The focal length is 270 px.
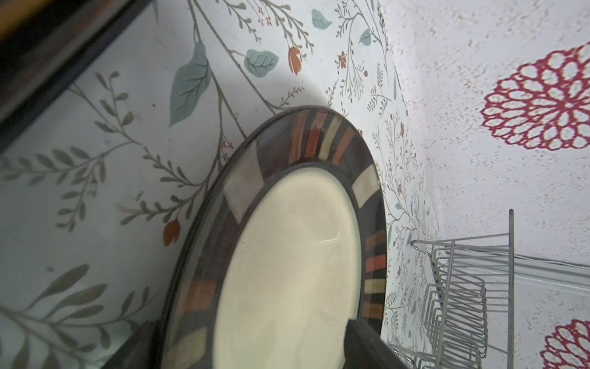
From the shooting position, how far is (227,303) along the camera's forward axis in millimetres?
120

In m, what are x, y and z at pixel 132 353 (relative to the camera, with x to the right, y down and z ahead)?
(-0.046, 0.045, 0.069)

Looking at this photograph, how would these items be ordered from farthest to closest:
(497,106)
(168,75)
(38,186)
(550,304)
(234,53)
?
(550,304)
(497,106)
(234,53)
(168,75)
(38,186)

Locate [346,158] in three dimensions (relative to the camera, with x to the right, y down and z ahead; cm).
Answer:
(3.5, -1.8, 20.2)

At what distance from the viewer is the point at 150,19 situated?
98 mm

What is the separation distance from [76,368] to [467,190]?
0.67 m

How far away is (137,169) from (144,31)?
5.1cm

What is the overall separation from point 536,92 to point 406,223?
0.23 m

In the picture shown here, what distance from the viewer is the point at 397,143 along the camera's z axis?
1.227 ft

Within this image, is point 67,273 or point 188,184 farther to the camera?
point 188,184

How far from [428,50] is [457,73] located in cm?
5.4

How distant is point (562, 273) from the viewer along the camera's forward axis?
68.9 cm

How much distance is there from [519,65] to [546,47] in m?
0.03

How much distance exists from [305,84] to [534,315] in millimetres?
797

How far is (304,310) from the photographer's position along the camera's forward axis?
17.5 centimetres

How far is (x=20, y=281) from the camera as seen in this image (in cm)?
6.8

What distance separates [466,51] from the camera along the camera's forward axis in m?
0.38

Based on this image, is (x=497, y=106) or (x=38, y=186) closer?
(x=38, y=186)

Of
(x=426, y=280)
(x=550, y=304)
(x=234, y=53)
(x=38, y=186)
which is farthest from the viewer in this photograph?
(x=550, y=304)

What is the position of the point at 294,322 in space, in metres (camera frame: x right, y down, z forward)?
(-0.002, 0.079, 0.165)

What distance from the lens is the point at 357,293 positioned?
24.3cm

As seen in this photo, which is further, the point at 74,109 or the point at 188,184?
the point at 188,184

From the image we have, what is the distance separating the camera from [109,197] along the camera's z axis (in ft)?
0.29
